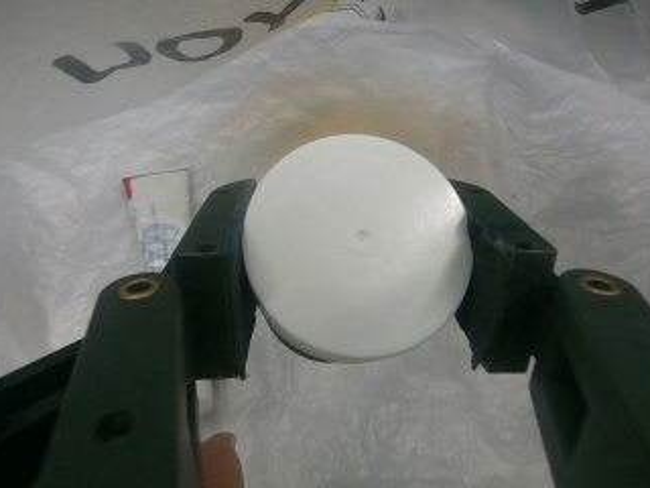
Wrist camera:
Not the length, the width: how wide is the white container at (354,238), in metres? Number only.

0.037

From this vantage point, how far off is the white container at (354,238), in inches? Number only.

2.7

